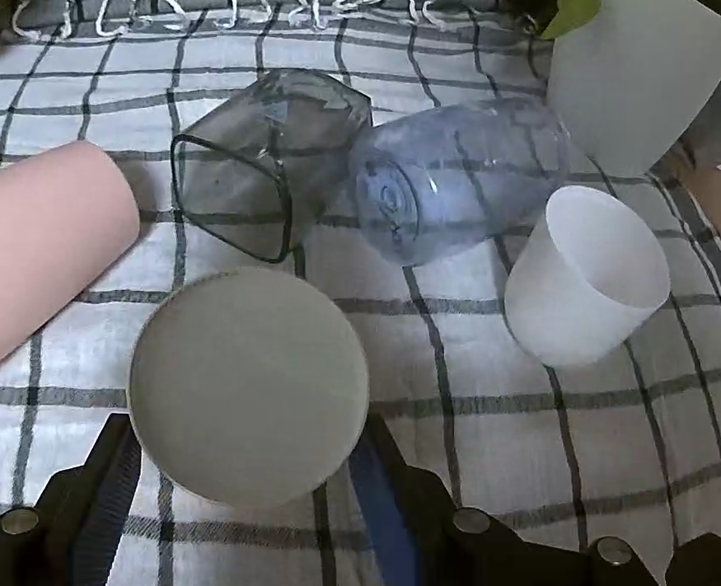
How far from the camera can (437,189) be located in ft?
0.68

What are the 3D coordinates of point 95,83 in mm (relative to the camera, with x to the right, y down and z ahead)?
(-180, -151, 301)

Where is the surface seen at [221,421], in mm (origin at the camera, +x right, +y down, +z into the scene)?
(-26, 24, 91)

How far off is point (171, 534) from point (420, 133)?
7.40 inches

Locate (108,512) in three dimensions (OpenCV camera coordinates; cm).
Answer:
(-4.7, 4.3, 8.3)

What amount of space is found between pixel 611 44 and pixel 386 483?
12.32 inches

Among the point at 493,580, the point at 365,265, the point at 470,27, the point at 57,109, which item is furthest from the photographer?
the point at 470,27

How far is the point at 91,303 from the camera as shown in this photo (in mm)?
202

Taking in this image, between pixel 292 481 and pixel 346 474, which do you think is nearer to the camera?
pixel 292 481

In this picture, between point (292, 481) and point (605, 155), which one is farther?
point (605, 155)

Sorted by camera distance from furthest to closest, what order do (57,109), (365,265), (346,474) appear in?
(57,109)
(365,265)
(346,474)

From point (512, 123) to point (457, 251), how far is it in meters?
0.07

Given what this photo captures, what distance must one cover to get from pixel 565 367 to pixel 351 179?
138 mm

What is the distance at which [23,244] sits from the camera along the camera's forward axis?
0.511 ft

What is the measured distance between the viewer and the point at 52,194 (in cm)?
16.8

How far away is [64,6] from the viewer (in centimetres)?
32.0

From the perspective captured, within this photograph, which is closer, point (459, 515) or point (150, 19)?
point (459, 515)

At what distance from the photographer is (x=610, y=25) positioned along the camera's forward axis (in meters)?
0.26

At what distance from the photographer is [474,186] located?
0.716 feet

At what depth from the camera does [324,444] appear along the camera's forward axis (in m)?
0.10

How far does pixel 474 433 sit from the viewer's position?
20.5cm

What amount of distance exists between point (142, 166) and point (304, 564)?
22.0cm

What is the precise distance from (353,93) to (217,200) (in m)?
0.09
